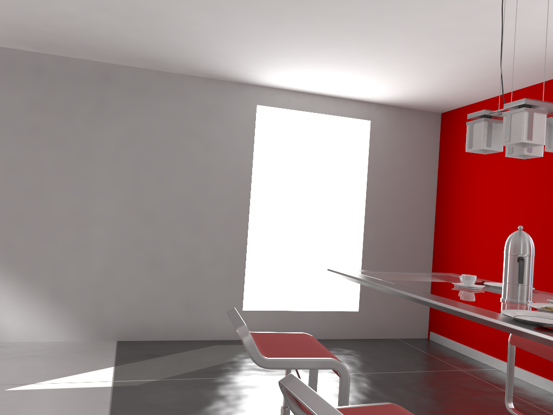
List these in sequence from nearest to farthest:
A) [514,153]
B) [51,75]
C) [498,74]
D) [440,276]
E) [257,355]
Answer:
1. [257,355]
2. [514,153]
3. [440,276]
4. [498,74]
5. [51,75]

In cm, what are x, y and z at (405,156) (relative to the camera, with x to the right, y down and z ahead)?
(146, -57, 542)

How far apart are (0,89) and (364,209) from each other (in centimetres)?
372

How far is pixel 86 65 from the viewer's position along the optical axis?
444 centimetres

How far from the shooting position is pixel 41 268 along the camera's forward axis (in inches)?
170

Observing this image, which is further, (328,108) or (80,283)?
(328,108)

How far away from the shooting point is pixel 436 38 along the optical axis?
11.1 ft

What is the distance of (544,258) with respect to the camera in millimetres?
4044

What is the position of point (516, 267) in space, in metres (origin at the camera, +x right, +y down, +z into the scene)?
(0.89, 0.22, 1.77)

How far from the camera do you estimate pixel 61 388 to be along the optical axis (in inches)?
128

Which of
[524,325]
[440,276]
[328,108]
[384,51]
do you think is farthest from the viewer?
[328,108]

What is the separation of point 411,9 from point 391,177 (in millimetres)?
2592

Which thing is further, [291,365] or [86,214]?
[86,214]

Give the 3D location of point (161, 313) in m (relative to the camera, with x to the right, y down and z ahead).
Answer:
(-1.11, 1.03, 4.63)

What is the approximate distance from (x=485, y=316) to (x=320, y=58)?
2983mm

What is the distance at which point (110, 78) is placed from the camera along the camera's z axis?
14.8ft

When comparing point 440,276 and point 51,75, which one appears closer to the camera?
point 440,276

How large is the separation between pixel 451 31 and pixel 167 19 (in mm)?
1967

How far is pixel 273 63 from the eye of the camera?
4.18 m

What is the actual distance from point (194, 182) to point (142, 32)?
5.06ft

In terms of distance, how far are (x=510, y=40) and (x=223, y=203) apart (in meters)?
2.85

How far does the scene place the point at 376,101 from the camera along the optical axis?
5243 mm

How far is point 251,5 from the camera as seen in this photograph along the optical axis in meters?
3.06
